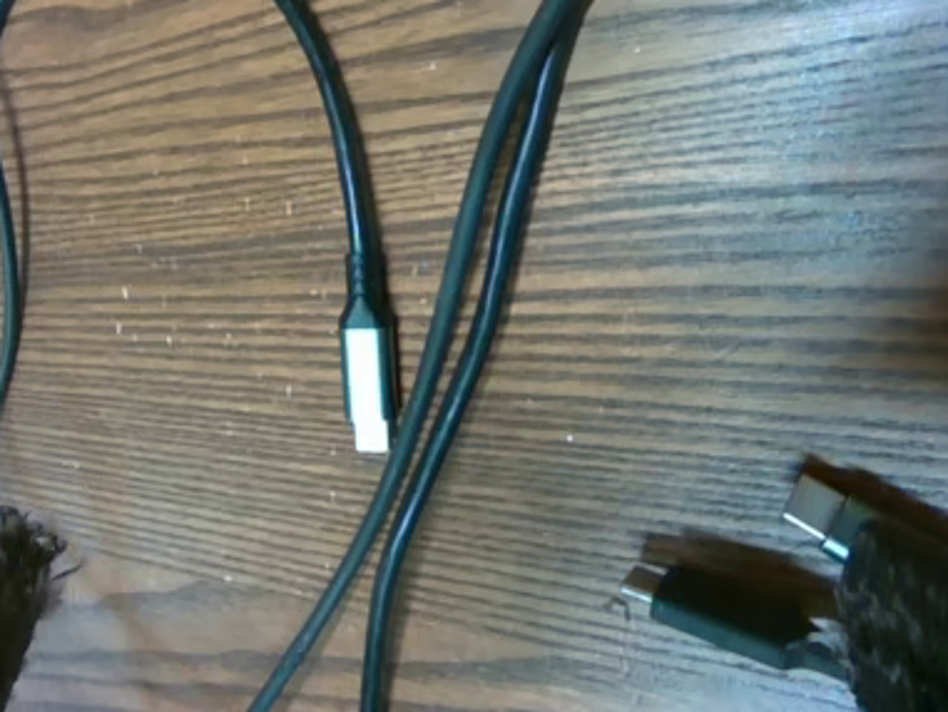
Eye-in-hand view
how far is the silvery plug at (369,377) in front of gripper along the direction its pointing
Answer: 7.1 centimetres
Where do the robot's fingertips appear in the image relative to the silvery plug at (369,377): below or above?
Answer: below
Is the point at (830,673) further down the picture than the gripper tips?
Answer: yes
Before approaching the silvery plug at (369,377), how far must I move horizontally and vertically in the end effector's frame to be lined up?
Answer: 1.8 centimetres to the left / 2.1 centimetres down
